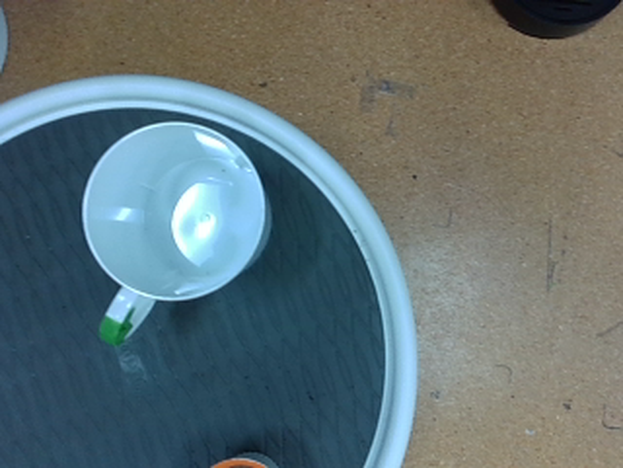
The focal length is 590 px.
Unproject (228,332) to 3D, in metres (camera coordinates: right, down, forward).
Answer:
(-0.050, 0.053, 0.320)

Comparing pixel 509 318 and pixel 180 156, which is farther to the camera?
pixel 509 318

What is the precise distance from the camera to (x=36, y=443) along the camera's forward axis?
31.5 cm

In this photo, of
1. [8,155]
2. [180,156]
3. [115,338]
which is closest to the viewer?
[115,338]

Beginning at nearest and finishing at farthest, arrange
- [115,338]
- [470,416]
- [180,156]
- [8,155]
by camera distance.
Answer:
[115,338]
[180,156]
[8,155]
[470,416]

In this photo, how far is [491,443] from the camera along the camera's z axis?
48.9 centimetres

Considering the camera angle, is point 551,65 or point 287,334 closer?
point 287,334

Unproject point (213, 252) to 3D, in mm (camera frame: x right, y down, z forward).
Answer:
(-56, 10, 310)

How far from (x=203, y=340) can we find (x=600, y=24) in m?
0.43

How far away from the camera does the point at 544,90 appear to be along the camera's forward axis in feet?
1.67

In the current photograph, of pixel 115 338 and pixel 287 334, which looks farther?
pixel 287 334

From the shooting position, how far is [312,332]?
0.32 metres

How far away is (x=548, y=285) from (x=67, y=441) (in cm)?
37.7

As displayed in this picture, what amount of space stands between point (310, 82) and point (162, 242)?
25.3cm

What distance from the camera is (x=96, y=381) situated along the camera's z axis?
31.8 cm

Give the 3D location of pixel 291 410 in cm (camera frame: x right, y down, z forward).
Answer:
(-1.6, 9.4, 31.7)

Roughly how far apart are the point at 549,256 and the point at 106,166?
15.05 inches

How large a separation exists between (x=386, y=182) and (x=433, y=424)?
20.2cm

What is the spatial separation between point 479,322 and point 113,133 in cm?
32.5

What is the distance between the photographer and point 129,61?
501 millimetres

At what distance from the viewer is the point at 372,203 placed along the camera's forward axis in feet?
1.64

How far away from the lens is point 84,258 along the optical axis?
0.32 m

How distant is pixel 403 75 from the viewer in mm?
507
